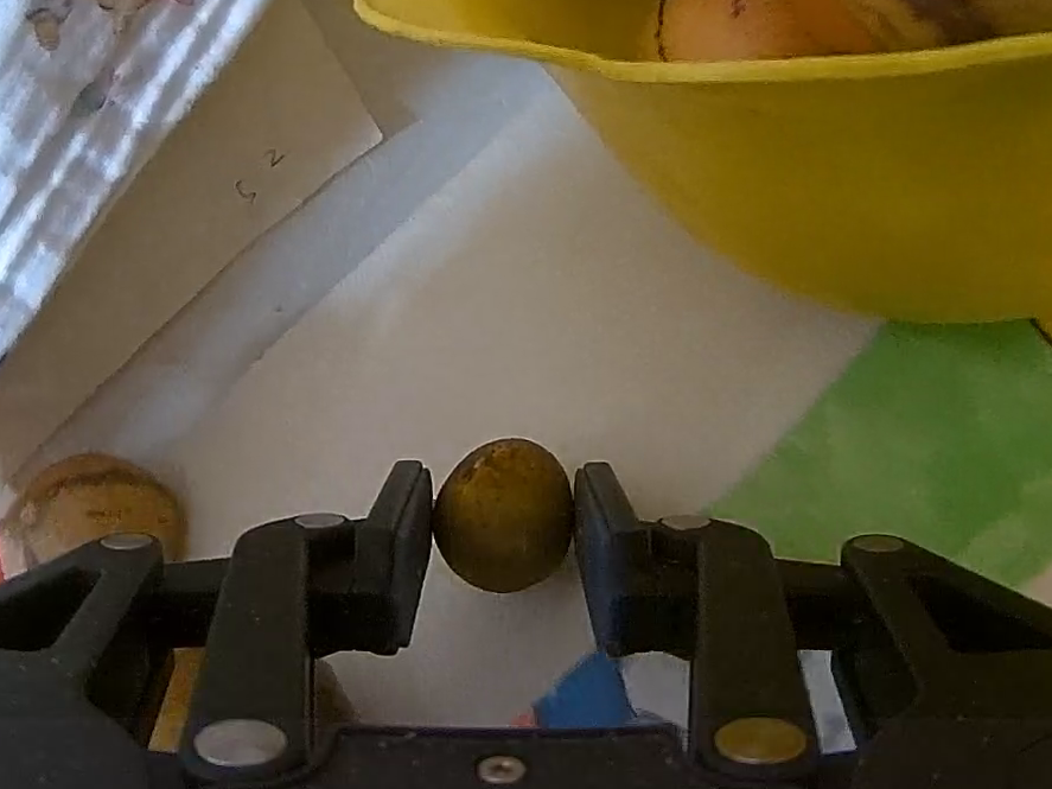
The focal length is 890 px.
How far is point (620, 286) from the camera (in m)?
0.210
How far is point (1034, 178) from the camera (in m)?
0.098
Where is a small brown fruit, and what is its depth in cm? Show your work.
Location: (502, 513)
Edge pixels: (502, 440), (502, 592)
Span in the image = 592 − 440 = 152 px
Physical span ≈ 2.4 cm
Distance from the camera = focal length × physical span ÷ span in the image = 890 × 2.4 ÷ 152 = 14.1 cm
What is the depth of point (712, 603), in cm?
7.9
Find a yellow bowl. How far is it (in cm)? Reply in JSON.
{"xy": [1035, 176], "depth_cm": 9.7}
